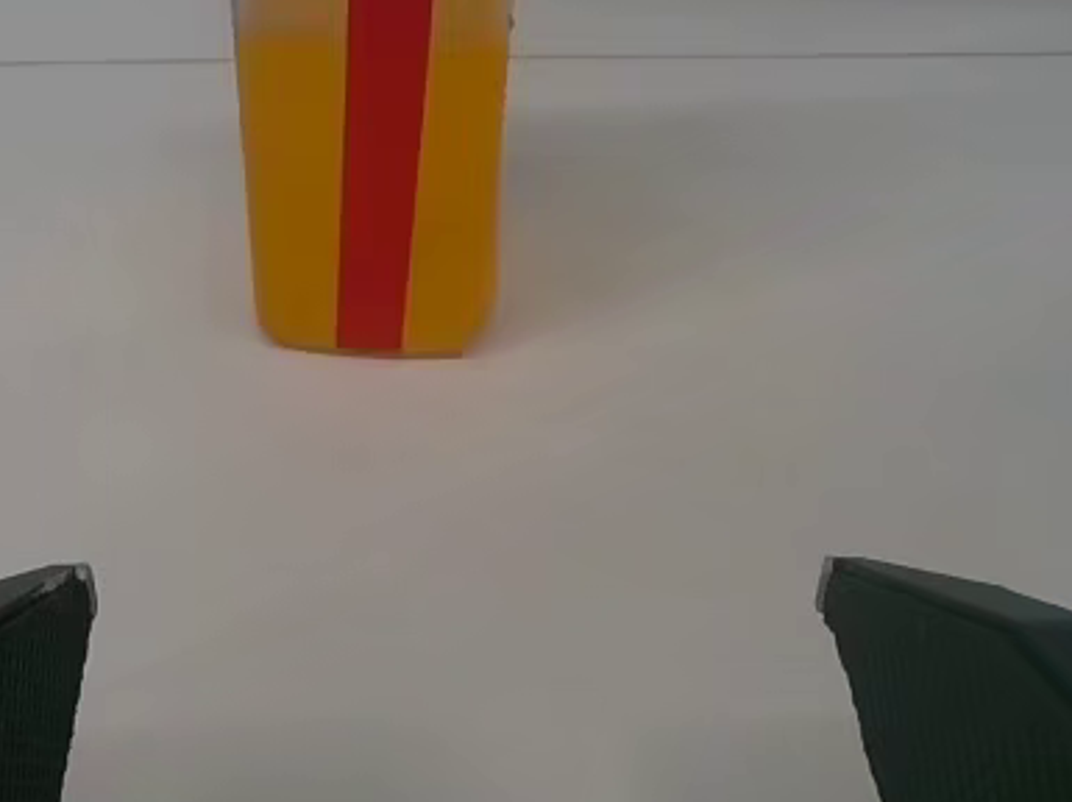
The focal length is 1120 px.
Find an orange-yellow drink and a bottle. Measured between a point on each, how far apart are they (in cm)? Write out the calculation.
Orange-yellow drink: pixel (288, 185), depth ~ 17.4 cm
Bottle: pixel (374, 101), depth ~ 16.4 cm
Offset across the image ~ 1.7 cm
Depth offset = 17.4 - 16.4 = 1.0 cm
Total distance = sqrt(offset across the image**2 + depth offset**2) = sqrt(1.7**2 + 1.0**2) = 2.0 cm
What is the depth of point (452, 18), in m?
0.16
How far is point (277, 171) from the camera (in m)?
0.17
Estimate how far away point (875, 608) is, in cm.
9.6
